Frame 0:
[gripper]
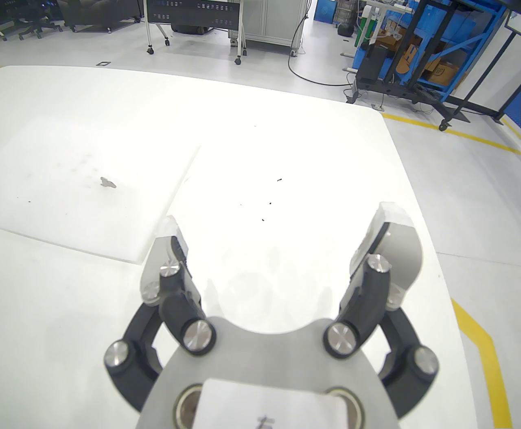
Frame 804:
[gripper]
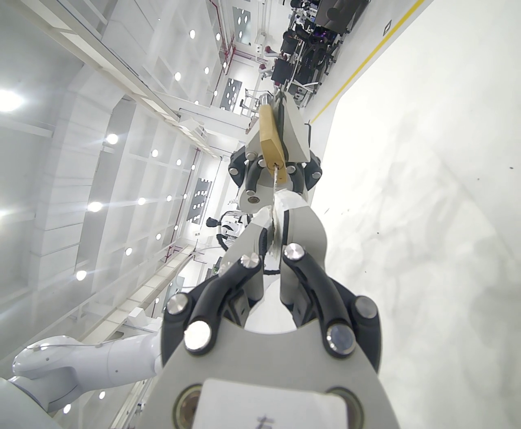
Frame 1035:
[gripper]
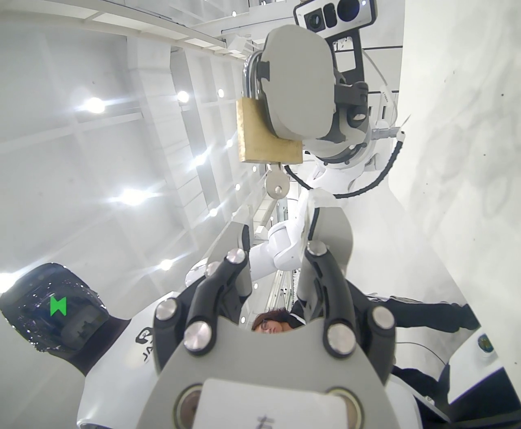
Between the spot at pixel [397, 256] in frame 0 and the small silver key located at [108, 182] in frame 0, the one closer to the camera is the spot at pixel [397, 256] in frame 0.
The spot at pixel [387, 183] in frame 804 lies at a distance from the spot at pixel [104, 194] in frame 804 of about 467cm.
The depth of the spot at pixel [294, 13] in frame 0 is 240cm.
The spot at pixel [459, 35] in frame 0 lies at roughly 170cm from the camera.
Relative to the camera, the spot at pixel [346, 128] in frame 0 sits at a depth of 38cm.
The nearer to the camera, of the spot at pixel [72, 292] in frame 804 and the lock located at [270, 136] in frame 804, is the lock located at [270, 136] in frame 804.
